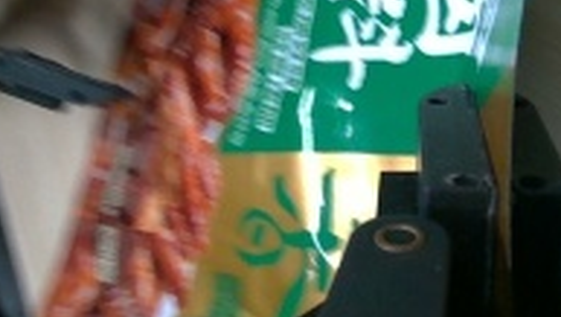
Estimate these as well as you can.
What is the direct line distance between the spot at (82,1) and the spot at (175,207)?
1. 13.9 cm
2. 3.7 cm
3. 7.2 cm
1. 13.9 cm
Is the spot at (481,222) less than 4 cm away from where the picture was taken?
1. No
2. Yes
1. No
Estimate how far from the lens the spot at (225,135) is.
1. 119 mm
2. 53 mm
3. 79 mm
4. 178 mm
4. 178 mm
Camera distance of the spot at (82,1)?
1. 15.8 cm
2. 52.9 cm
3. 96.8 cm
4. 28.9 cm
4. 28.9 cm
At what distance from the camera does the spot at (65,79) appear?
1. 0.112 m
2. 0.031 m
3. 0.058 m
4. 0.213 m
4. 0.213 m
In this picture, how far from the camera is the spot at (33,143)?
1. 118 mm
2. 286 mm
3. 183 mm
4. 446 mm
2. 286 mm
